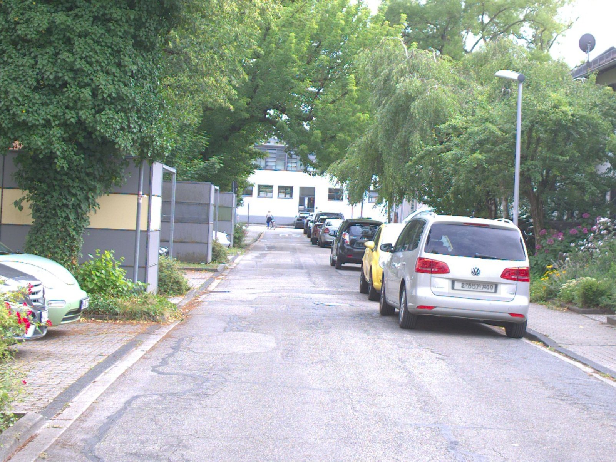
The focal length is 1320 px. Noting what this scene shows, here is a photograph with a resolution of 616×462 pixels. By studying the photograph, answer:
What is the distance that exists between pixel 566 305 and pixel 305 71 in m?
32.0

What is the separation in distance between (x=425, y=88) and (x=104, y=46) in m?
17.9

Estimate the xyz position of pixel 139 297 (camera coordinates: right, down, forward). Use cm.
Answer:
(-240, 93, 1876)

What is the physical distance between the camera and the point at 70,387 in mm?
11299

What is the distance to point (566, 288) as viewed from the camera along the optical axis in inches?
952

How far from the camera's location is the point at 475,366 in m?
14.2

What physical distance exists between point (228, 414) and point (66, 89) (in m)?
8.69

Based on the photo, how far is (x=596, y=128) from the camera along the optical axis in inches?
1136

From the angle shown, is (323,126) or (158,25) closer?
(158,25)

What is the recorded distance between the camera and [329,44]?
59572mm

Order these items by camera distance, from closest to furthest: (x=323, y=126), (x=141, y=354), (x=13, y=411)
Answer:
(x=13, y=411) < (x=141, y=354) < (x=323, y=126)

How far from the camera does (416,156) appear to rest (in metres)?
35.1

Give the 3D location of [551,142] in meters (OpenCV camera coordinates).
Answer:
(5.52, -1.99, 29.96)

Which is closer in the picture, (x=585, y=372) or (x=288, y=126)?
(x=585, y=372)

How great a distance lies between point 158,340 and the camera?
52.6 ft

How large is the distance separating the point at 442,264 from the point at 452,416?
7318mm

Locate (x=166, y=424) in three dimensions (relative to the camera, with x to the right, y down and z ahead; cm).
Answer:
(-104, 140, 964)

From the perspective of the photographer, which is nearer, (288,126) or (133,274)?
(133,274)

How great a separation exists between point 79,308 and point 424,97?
21031 mm

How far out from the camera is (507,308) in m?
17.6

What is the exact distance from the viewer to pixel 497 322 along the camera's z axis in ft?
57.9

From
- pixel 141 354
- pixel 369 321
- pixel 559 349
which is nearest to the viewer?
pixel 141 354

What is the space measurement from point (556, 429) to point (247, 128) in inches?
2061
